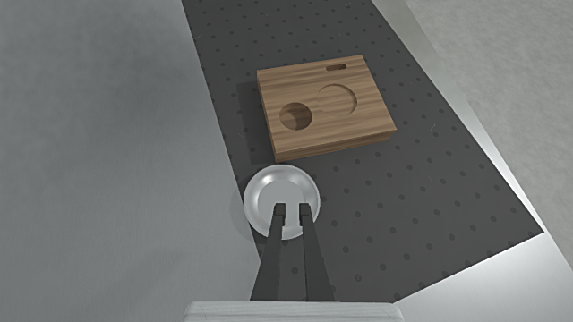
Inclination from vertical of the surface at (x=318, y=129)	90°
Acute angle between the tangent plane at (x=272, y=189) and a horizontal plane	0°
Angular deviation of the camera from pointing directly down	23°
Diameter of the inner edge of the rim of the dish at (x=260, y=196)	8 cm
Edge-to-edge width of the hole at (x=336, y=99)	5 cm
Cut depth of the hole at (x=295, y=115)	2 cm
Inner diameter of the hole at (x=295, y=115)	4 cm
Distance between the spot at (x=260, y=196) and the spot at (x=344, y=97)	16 cm
